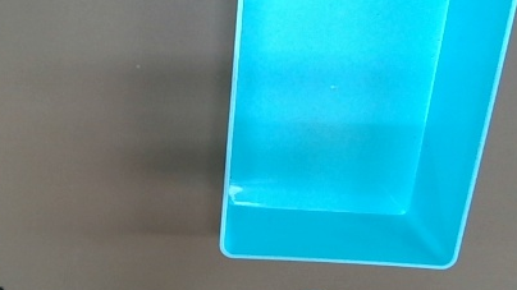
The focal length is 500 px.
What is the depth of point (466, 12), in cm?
48.6
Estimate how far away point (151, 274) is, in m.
0.621
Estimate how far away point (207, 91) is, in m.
0.554
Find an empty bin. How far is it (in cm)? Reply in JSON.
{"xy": [477, 110], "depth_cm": 46.4}
